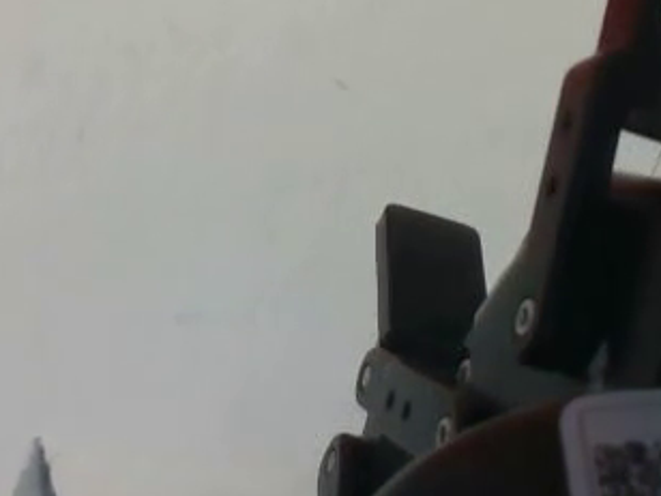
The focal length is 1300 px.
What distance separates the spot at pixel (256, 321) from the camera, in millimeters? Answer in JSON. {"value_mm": 728}
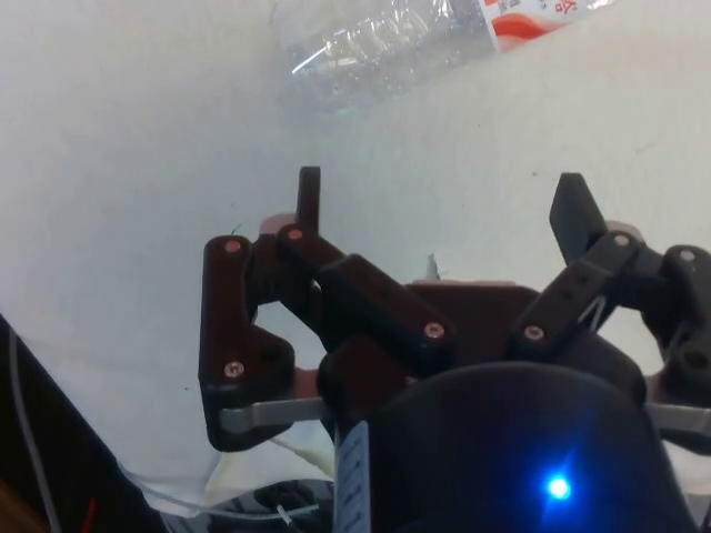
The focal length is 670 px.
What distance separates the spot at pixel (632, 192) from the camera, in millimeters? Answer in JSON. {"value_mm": 487}
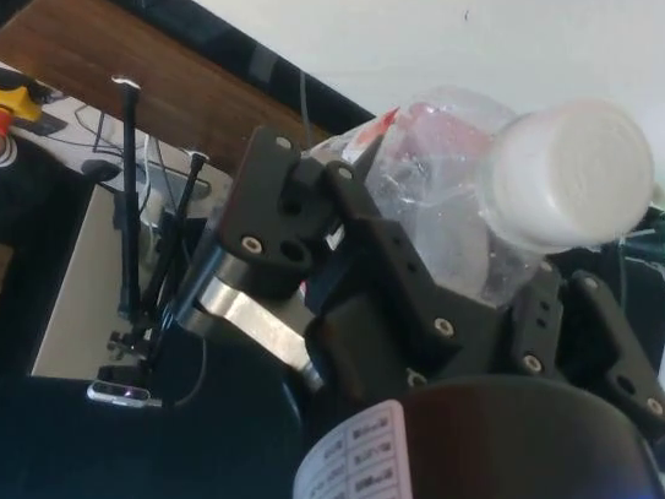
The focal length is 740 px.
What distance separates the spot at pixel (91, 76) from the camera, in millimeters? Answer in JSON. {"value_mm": 1097}
